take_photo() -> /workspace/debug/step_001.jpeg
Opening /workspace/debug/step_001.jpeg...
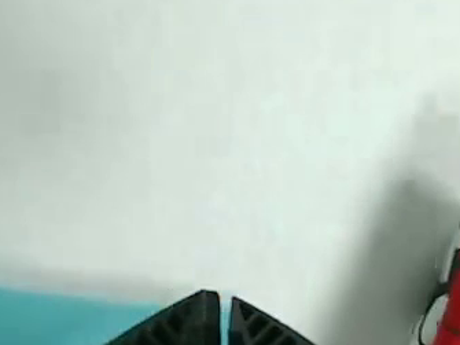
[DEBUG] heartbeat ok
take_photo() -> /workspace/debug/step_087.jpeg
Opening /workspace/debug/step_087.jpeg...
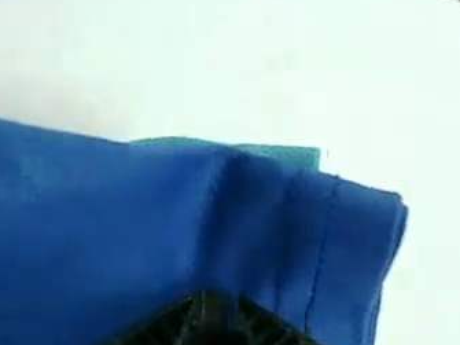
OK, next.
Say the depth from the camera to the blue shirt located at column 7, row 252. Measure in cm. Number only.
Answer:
14.9
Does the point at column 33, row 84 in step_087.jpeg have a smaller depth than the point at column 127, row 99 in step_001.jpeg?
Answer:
yep
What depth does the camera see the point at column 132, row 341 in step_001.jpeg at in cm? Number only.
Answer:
11.1
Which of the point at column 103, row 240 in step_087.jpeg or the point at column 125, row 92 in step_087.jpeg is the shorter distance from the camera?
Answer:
point at column 103, row 240 in step_087.jpeg
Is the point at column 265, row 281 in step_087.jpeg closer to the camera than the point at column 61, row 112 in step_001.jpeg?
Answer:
yep
